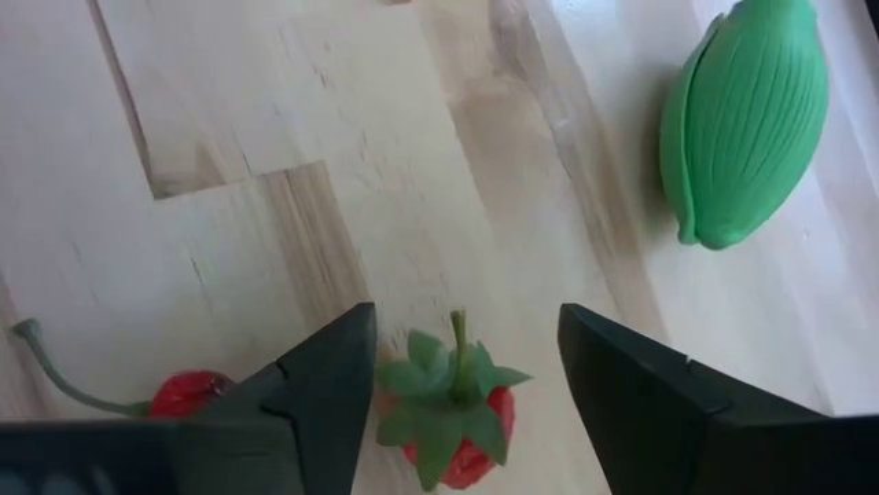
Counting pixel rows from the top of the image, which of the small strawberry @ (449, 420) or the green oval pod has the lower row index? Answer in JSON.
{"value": "the green oval pod"}
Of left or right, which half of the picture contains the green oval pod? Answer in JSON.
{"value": "right"}
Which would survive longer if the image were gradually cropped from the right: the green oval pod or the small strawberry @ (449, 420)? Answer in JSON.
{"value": "the small strawberry"}
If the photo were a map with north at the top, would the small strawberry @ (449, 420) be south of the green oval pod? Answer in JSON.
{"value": "yes"}
